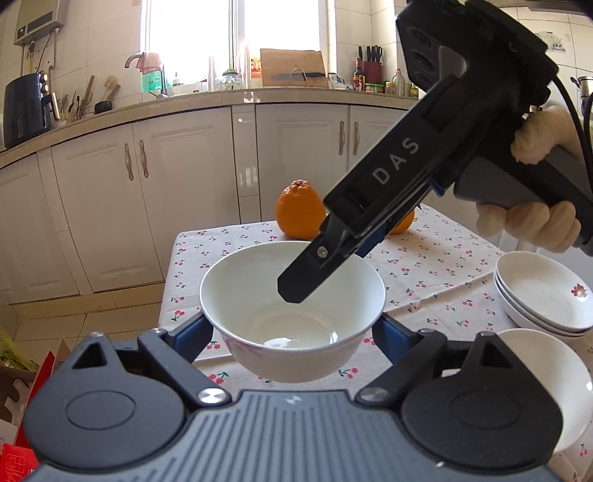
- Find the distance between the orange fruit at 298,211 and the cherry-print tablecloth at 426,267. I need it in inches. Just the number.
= 8.3
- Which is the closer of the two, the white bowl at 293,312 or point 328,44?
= white bowl at 293,312
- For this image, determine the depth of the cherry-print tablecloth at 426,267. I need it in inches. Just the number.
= 14.8
